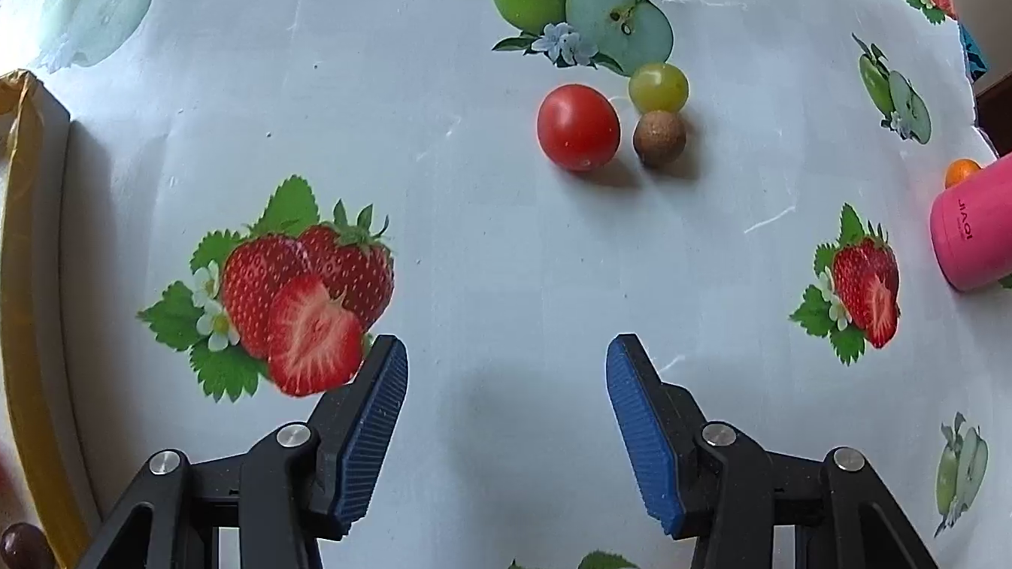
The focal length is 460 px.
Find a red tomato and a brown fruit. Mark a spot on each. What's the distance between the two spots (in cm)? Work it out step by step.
Red tomato: pixel (576, 120), depth: about 15.5 cm
Brown fruit: pixel (660, 137), depth: about 16.5 cm
Offset across the image: about 3.4 cm
Depth offset = 16.5 - 15.5 = 1.0 cm
Straight-line distance = sqrt(offset across the image^2 + depth offset^2) = sqrt(3.4^2 + 1.0^2) = 3.5 cm
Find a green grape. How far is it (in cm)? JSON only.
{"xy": [655, 86], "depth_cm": 17.1}
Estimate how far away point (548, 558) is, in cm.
12.5
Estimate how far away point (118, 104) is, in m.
0.141
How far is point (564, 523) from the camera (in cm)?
13.0
